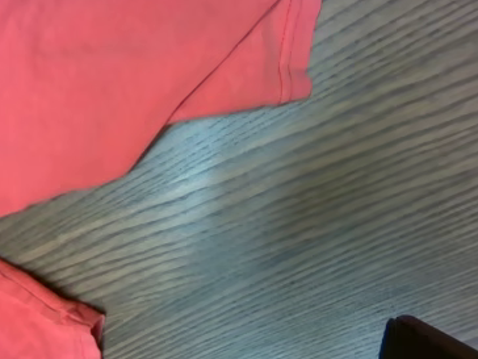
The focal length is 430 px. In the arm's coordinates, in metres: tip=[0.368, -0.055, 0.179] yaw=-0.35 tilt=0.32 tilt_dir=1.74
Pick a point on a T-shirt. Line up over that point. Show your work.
T-shirt: at (109, 42)
Where the gripper would land: (231, 192)
Gap right in the image ~ -0.082 m
Gap up in the image ~ 0.097 m
Image right, in the arm's axes = (cos(yaw), sin(yaw)) = (cos(-0.35), sin(-0.35)) = (0.939, -0.343)
Image up, in the arm's axes = (-sin(yaw), cos(yaw)) = (0.343, 0.939)
Move = gap right * image right + gap up * image up = -0.082 * (0.939, -0.343) + 0.097 * (0.343, 0.939) = (-0.044, 0.119) m
New position = tip + move = (0.368, -0.055) + (-0.044, 0.119) = (0.324, 0.064) m
Length of the move = sqrt((-0.044)**2 + 0.119**2) = 0.127 m
Lined up before moving (within 0.02 m)? 0.127 >= 0.02, so no
